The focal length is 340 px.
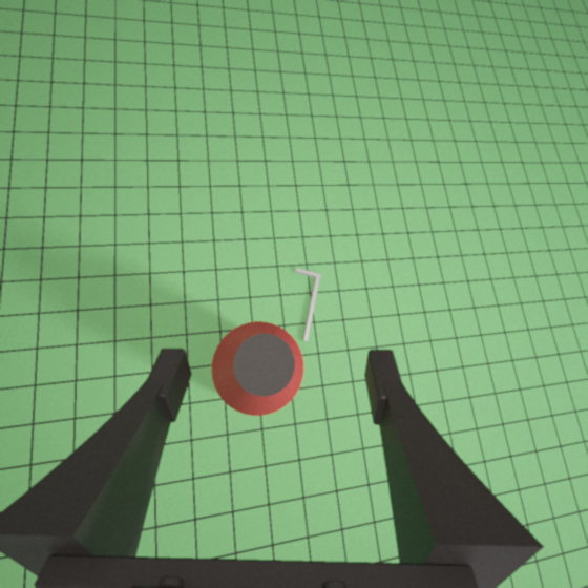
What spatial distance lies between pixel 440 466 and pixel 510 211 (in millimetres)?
374

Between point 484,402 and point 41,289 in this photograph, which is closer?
point 41,289

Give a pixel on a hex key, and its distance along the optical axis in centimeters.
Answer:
(312, 300), 29.9 centimeters

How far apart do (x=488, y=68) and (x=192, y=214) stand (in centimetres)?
41.1

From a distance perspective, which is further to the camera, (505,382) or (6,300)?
(505,382)

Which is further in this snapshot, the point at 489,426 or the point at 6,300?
the point at 489,426

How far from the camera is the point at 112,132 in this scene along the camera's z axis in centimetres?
31.0

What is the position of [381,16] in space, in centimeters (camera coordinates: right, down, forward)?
(10.6, -33.7, 40.9)

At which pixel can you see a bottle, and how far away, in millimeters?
(257, 369), 162 millimeters

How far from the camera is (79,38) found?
1.075 ft

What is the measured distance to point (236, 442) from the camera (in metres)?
0.264

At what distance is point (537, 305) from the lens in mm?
346

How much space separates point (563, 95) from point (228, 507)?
1.972 ft

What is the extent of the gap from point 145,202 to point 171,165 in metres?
0.044

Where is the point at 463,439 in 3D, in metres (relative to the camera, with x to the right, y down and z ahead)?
(0.150, 0.129, 0.297)

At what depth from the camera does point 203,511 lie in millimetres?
249

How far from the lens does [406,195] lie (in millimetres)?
350

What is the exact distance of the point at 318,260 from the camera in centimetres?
31.5

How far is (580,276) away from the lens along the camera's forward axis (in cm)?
36.5
